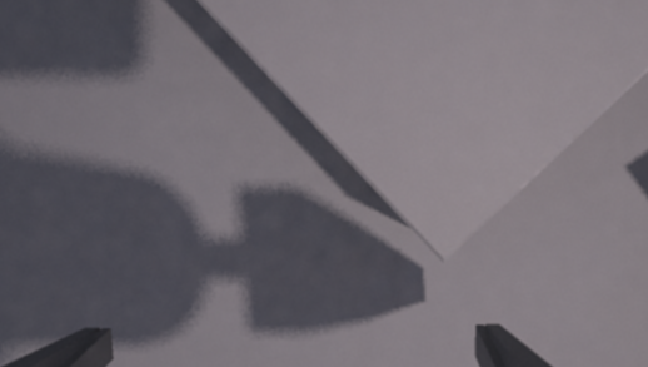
Prompt: So how far away from us is the box at (454,3) in this picture? Measure in cm.
Response: Depth: 10.9 centimetres.

Prompt: Give me the depth of pixel (323,287). Measure in cm.
Response: Around 16.2 centimetres.

Prompt: Determine whether pixel (131,361) is positioned at a distance of less than 30 centimetres from the camera.
Response: Yes

Prompt: Distance of pixel (131,361) relative to the box at (454,3)? Measure in cm.
Response: The distance is about 14.1 centimetres.

Prompt: Range to pixel (115,263)? Measure in cm.
Response: That's 17.0 centimetres.

Prompt: For this image, determine the depth of pixel (547,173). Measure in cm.
Response: Somewhere near 15.4 centimetres.

Prompt: How far does pixel (392,114) lie from the point of view of this shot? Measure in cm.
Response: About 11.2 centimetres.

